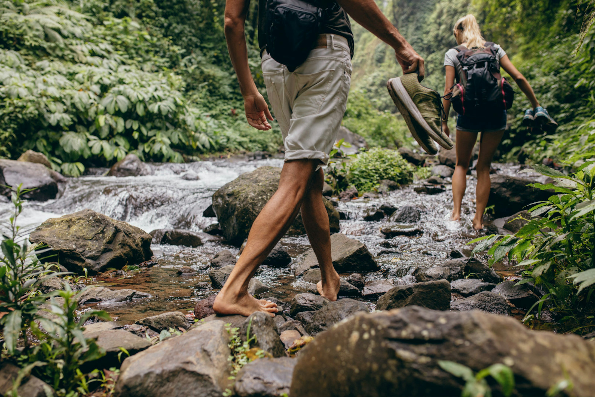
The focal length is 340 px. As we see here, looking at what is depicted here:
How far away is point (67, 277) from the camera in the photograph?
2621 mm

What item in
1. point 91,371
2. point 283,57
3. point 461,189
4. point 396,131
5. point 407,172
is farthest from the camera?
point 396,131

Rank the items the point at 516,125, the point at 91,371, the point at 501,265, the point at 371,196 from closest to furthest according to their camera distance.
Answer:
the point at 91,371 < the point at 501,265 < the point at 371,196 < the point at 516,125

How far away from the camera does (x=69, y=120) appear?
7863mm

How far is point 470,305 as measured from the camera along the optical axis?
73.6 inches

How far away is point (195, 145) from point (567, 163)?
9393 mm

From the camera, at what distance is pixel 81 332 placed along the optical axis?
3.67 feet

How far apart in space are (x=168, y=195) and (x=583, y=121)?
7.53 m

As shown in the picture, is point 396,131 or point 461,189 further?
point 396,131

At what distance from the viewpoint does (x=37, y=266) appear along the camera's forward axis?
1548 millimetres

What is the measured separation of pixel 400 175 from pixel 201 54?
1248 centimetres

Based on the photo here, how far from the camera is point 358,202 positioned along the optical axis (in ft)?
18.2

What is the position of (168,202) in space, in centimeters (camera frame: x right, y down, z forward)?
(-215, 6, 560)

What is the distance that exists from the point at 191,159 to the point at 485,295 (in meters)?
9.65

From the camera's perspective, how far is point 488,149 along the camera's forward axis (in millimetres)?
3602

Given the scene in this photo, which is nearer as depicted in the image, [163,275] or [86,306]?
[86,306]

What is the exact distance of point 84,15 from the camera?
10.7 metres

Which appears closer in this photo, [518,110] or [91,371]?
[91,371]

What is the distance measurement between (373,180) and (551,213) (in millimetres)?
4906

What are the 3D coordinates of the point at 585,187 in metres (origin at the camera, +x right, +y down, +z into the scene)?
(1.39, -0.05, 1.62)

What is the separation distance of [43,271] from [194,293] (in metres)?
0.91

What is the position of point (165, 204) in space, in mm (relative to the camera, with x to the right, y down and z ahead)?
(-2171, 100, 5555)

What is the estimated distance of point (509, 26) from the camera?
40.8 feet
